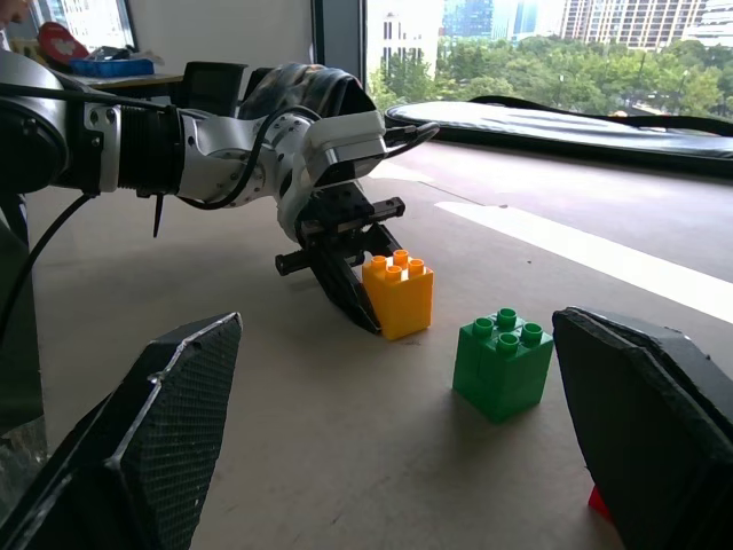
nearer the camera? point column 521, row 464 or point column 197, row 442

point column 197, row 442

nearer the camera? point column 457, row 319 or point column 347, row 103

point column 457, row 319

nearer the camera? point column 422, row 243 or point column 274, row 523

point column 274, row 523

How far is point column 521, row 452 from where the picture was taken? Roughly is fine.

20 centimeters

How far apart, point to point, are point column 422, row 243 and point column 521, row 464? Roughly is fine.

22 centimeters

